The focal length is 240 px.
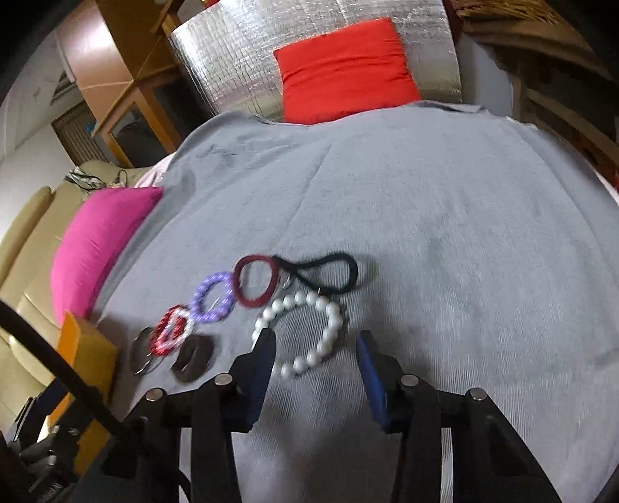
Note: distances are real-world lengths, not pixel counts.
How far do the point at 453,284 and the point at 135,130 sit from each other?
1179mm

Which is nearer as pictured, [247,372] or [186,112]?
[247,372]

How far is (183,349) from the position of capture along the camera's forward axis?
0.598 ft

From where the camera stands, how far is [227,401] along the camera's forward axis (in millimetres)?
71

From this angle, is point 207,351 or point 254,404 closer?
point 254,404

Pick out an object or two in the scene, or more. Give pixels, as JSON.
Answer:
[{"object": "maroon band", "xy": [257, 280]}, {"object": "white bead bracelet", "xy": [309, 332]}, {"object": "black band", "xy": [329, 272]}, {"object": "purple bead bracelet", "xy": [213, 298]}, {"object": "dark brown ring", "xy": [193, 358]}, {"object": "pink cushion", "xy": [100, 236]}]

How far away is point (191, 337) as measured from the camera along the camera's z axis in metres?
0.187

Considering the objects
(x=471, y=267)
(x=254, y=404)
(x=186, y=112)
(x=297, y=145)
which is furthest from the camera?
(x=186, y=112)

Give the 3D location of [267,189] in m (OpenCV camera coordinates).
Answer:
(-0.066, -0.119, 0.321)

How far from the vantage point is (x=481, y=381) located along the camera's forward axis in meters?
0.104

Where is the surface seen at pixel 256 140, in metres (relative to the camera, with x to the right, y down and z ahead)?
(-0.127, -0.294, 0.462)

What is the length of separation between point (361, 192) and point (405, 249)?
9.4cm

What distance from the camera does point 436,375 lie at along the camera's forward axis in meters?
0.117

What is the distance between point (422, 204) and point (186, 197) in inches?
18.18

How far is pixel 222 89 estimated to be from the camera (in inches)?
27.70

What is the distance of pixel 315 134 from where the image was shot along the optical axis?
0.415 metres

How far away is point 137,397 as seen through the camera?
0.179 meters

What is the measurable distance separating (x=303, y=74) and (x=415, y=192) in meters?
0.632
